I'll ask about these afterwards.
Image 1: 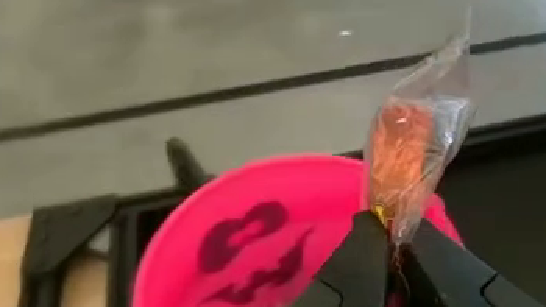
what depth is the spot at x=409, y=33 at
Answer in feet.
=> 6.8 feet
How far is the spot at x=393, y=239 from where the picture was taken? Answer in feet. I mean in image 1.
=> 0.3 feet
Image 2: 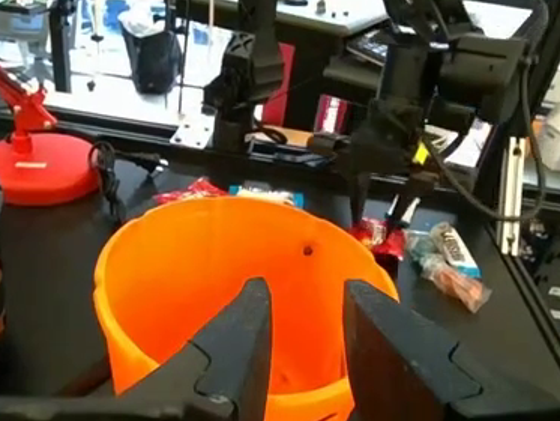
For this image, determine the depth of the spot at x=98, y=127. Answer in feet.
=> 2.4 feet
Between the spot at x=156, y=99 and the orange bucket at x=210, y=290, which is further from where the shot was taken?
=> the spot at x=156, y=99
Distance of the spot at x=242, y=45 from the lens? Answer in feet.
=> 2.0 feet
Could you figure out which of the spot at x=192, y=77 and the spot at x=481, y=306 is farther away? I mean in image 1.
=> the spot at x=192, y=77
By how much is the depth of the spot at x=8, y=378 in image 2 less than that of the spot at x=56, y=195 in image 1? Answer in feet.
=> 4.1 feet
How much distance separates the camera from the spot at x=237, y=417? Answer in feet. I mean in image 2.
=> 0.2 feet
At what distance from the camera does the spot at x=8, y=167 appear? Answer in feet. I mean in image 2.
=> 1.8 feet
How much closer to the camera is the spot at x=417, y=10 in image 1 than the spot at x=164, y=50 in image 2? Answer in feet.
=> 2.7 feet
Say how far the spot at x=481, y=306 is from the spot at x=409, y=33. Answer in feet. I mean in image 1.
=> 7.1 feet
